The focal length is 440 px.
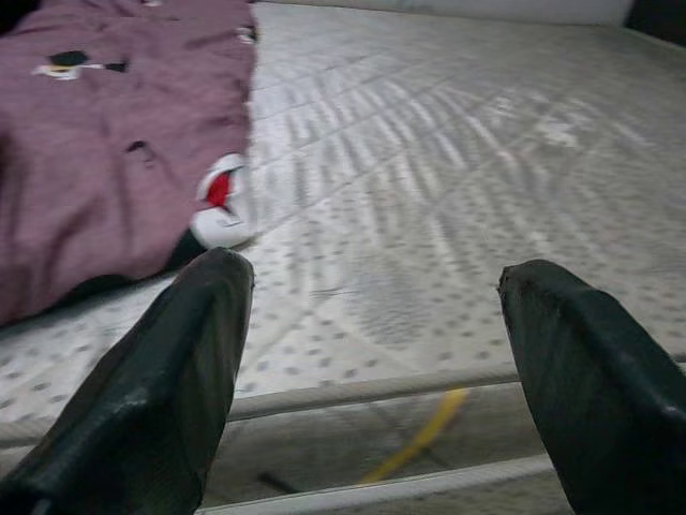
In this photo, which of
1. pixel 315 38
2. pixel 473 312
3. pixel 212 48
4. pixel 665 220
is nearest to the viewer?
pixel 473 312

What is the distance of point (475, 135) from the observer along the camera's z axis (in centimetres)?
63.2

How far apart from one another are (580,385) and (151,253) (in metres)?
0.321

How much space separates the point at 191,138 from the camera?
0.455 m

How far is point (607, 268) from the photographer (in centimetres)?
40.6

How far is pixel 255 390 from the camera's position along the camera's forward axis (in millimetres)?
273

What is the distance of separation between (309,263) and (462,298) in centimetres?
13.1

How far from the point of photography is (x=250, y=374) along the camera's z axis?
0.281 meters

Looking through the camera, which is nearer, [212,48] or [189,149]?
[189,149]

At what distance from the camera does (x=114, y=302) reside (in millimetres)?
317

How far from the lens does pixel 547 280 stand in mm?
85

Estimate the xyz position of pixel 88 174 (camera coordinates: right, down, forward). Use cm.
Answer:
(-19.6, -6.1, 33.4)

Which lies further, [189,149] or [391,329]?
[189,149]

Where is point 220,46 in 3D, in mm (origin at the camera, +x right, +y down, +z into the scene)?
(-222, -371, 780)

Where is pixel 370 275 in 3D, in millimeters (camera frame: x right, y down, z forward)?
(22, 18, 369)

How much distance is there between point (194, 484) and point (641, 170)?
2.266ft

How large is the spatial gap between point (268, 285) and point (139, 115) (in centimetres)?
31.0

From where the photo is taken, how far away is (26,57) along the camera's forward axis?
678 mm

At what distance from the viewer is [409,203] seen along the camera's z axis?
0.468m

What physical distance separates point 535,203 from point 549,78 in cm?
57.1

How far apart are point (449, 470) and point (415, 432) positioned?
4.6 cm

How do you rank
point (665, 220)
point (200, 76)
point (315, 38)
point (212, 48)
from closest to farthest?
point (665, 220), point (200, 76), point (212, 48), point (315, 38)

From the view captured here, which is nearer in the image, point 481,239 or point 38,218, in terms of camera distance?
point 38,218
